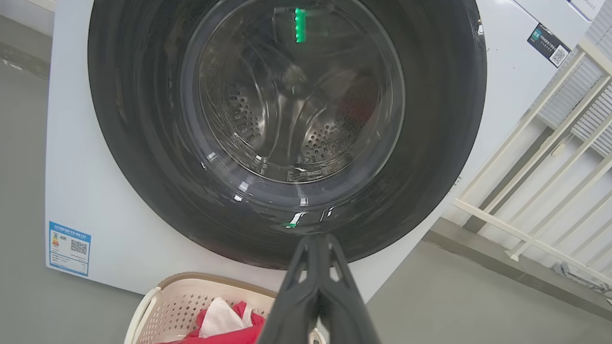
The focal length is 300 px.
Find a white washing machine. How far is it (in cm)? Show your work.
Position in the image: (238, 127)
Endpoints: (47, 142), (502, 142)
Apparent span = 502 - 47 = 455 px
Real span: about 64.1 cm
Distance = focal length * real span / apparent span = 300 * 64.1 / 455 = 42.3 cm
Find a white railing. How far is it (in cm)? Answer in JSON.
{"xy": [603, 266], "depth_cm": 164.2}
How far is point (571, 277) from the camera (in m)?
1.690
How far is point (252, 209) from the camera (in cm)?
46.8
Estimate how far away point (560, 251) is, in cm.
156.5
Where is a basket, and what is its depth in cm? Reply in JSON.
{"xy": [185, 293], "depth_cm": 50.6}
